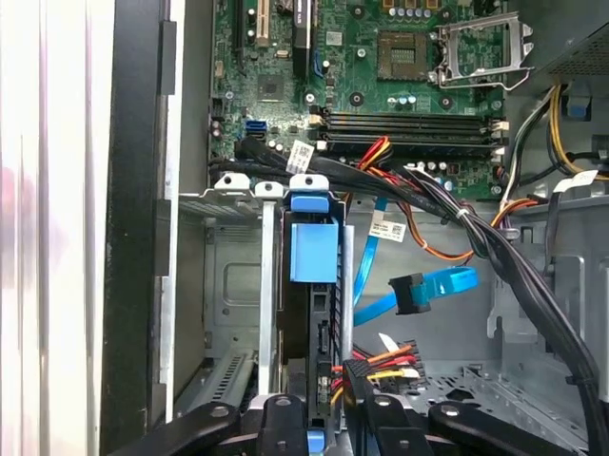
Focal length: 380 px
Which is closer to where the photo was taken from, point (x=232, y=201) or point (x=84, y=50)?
point (x=232, y=201)
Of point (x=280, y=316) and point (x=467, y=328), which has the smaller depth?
point (x=280, y=316)
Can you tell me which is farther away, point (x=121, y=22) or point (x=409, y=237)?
point (x=409, y=237)
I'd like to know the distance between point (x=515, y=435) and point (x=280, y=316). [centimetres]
10.1
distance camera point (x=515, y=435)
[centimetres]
9.7
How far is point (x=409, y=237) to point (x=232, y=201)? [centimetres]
18.1
